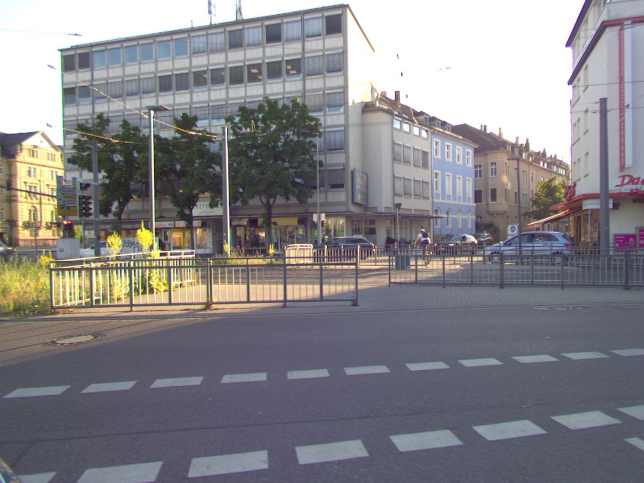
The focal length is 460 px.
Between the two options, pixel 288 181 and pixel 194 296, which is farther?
pixel 288 181

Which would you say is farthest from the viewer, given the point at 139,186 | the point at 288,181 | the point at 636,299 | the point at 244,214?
the point at 139,186

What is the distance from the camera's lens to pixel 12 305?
9.00m

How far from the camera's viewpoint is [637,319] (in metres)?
6.81

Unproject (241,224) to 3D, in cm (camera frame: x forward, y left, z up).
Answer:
(3856, 669, 139)

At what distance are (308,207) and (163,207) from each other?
1423 cm

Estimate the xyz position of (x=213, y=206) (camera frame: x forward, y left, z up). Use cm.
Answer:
(3405, 793, 252)

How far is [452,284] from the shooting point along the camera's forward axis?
39.1 ft

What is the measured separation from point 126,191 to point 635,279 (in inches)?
1578

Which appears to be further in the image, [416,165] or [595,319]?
[416,165]

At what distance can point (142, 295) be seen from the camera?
10583 mm

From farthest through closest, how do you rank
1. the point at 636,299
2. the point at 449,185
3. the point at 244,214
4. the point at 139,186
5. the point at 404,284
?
the point at 449,185
the point at 139,186
the point at 244,214
the point at 404,284
the point at 636,299

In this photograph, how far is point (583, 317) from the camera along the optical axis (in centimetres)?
711

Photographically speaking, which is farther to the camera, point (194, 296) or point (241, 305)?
point (194, 296)

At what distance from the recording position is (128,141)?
37398 mm

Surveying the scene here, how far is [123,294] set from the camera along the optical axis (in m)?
10.3

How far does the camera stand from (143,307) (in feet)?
29.1

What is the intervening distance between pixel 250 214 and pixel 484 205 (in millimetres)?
38094

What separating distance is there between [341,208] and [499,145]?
3899 centimetres

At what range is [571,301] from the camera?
855 centimetres

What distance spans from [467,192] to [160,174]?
1420 inches

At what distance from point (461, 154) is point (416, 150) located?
11.1 metres

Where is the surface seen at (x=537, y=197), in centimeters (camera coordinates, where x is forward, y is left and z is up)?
(6297, -3084, 604)
